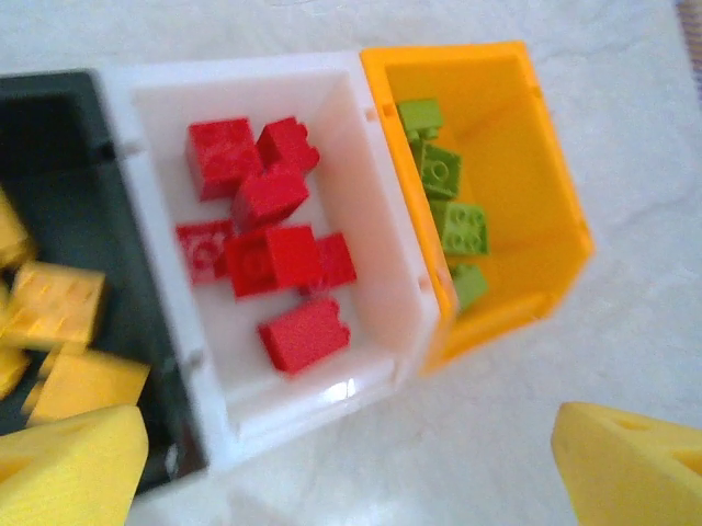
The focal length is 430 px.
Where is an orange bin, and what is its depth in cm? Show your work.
Position in the image: (516, 164)
Opposite edges: (455, 46), (513, 330)
Size in pixels = √((513 - 455)² + (330 - 46)²) = 290 px
Physical size ≈ 17.8 cm
Distance = focal length · physical size / size in pixels = 430 · 17.8 / 290 = 26.4 cm
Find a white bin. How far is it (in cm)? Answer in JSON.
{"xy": [373, 319], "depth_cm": 25.5}
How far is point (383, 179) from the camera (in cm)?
21.3
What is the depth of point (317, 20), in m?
0.302
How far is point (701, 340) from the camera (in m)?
0.419
